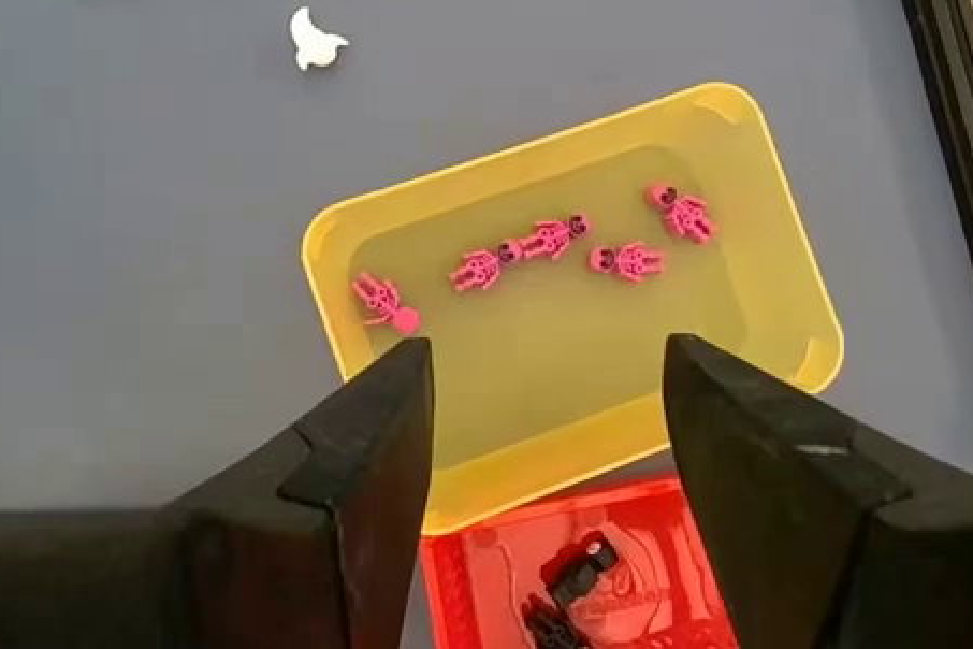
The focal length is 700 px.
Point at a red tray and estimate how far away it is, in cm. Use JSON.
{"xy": [651, 609], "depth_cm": 31.8}
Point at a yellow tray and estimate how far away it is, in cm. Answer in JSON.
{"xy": [548, 342], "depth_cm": 32.2}
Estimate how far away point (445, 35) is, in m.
0.332
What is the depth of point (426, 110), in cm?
32.8
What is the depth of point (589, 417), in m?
0.320
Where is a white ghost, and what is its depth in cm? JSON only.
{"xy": [318, 46], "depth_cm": 31.9}
